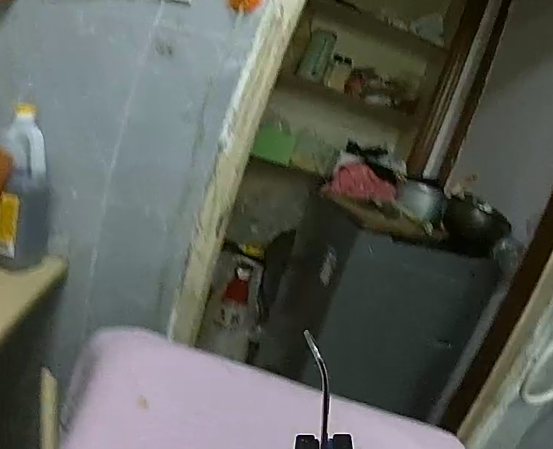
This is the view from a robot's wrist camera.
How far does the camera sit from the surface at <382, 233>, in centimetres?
116.8 cm from the camera.
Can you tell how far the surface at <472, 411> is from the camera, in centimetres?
I'd estimate 95.4 cm.
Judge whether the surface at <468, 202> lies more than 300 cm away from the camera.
no
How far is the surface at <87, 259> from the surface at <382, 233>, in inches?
~28.9 in
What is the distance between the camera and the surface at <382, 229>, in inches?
Depth: 46.7 in.
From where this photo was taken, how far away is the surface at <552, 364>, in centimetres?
Approximately 85.3 cm.
